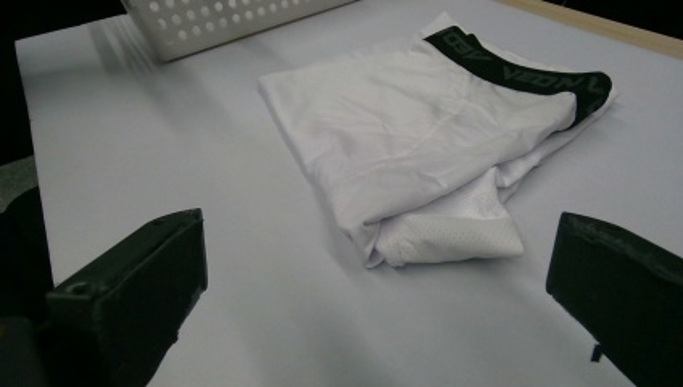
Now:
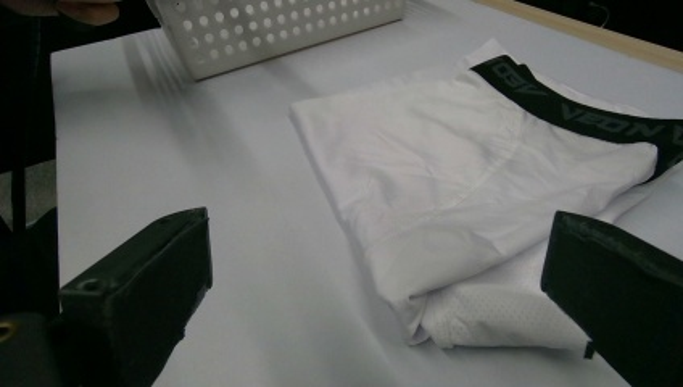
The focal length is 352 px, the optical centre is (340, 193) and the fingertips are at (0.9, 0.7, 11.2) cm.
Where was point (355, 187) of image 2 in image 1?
[318, 145]
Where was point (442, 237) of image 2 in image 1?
[393, 178]
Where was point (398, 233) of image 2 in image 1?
[356, 177]
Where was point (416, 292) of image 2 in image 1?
[369, 219]
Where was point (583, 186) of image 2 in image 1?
[515, 130]
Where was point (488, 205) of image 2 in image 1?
[436, 152]
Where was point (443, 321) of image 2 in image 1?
[394, 243]
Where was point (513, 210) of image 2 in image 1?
[456, 155]
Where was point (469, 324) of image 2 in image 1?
[415, 244]
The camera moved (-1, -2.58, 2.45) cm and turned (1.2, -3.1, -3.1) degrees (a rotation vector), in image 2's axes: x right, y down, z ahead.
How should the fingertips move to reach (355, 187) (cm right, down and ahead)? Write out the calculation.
In image 1: (318, 145)
Lens distortion: small
With the camera's turn undone = (318, 145) rotated by (-1.2, 3.1, 3.1) degrees = (340, 152)
Shift in y = 152 − 187 = -35 px
Pixels from centre = 152 − 193 = -41 px
Depth = (focal length × move down − pixels from centre × move ahead) / shift = (352 × (-2.58) − (-41) × 2.45) / (-35) = (-908.16 − (-100.45)) / (-35) = -807.71 / (-35) = 23.1 cm
Right of the camera = (x − centre x) × depth / focal length = (355 − 340) × 23.1 / 352 = 1.0 cm
Down from the camera = (y − centre y) × depth / focal length = (187 − 193) × 23.1 / 352 = -0.4 cm
Offset = (right, down, depth) − fingertips = (1.0, -0.4, 23.1) − (0.9, 0.7, 11.2) = (0.1, -1.1, 11.9) cm
Is that point where the fingertips would close? no
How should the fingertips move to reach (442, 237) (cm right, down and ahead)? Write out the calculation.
In image 1: (393, 178)
Lens distortion: small
With the camera's turn undone = (393, 178) rotated by (-1.2, 3.1, 3.1) degrees = (413, 189)
Shift in y = 189 − 237 = -48 px
Pixels from centre = 189 − 193 = -4 px
Depth = (focal length × move down − pixels from centre × move ahead) / shift = (352 × (-2.58) − (-4) × 2.45) / (-48) = (-908.16 − (-9.8)) / (-48) = -898.36 / (-48) = 18.7 cm
Right of the camera = (x − centre x) × depth / focal length = (442 − 340) × 18.7 / 352 = 5.4 cm
Down from the camera = (y − centre y) × depth / focal length = (237 − 193) × 18.7 / 352 = 2.3 cm
Offset = (right, down, depth) − fingertips = (5.4, 2.3, 18.7) − (0.9, 0.7, 11.2) = (4.5, 1.6, 7.5) cm
Is that point where the fingertips would close? no
